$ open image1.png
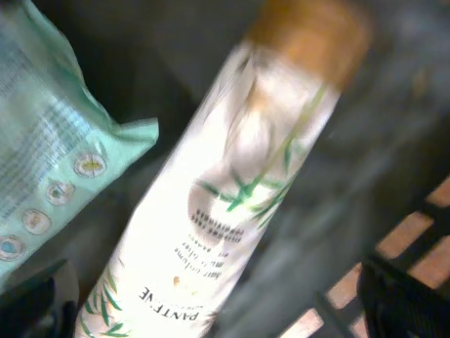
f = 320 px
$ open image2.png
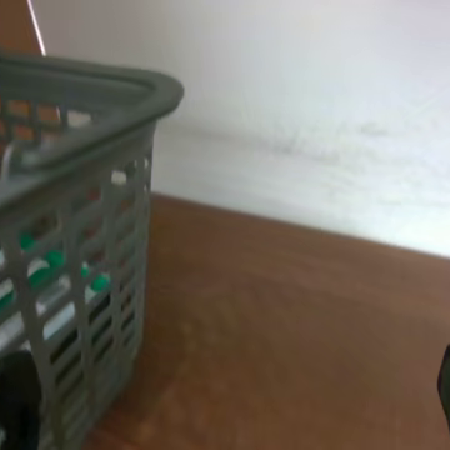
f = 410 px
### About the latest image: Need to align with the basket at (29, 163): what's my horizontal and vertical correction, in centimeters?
left by 9.4, up by 1.8

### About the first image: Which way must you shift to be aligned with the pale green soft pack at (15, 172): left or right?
left

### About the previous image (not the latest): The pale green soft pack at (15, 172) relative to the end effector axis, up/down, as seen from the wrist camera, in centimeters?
up by 0.7

